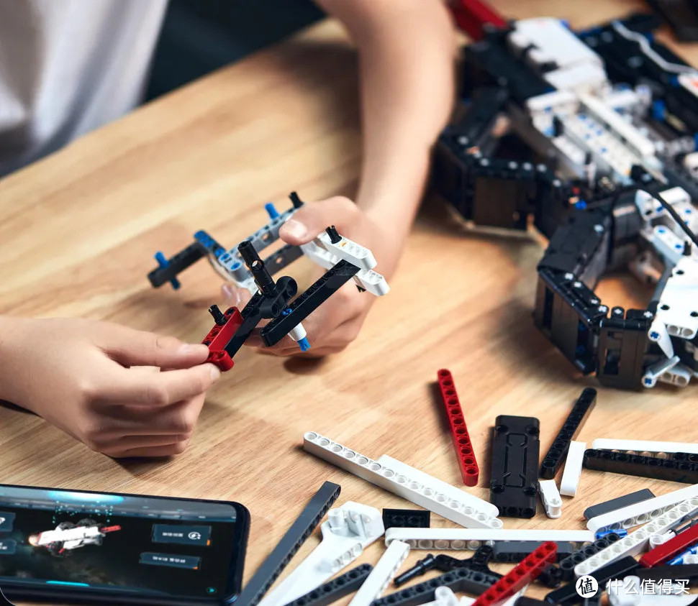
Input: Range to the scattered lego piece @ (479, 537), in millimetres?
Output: The depth is 728 mm.
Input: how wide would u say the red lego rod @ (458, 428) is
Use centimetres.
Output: It measures about 1 cm.
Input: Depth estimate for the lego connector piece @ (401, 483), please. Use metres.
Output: The camera is 0.75 m from the lego connector piece @ (401, 483).
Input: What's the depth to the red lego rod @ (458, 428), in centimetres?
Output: Roughly 79 cm.
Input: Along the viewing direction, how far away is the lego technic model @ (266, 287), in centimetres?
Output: It's about 73 cm away.
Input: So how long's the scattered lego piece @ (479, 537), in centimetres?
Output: Somewhere around 11 cm.
